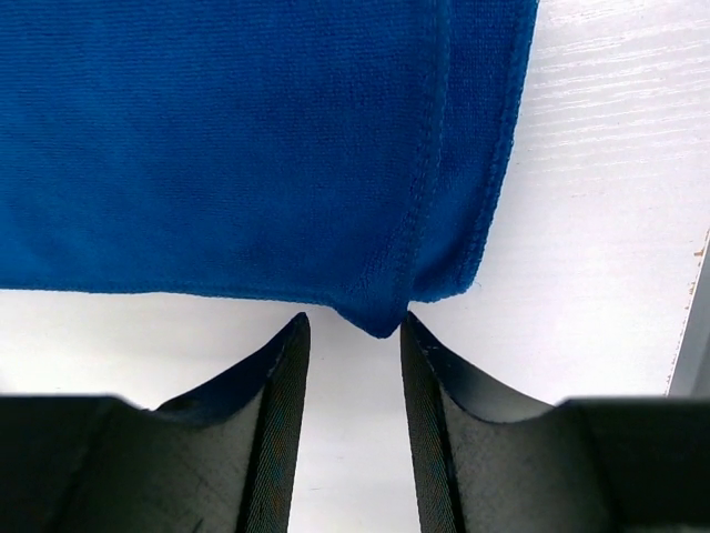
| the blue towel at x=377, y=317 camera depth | 0.145 meters |
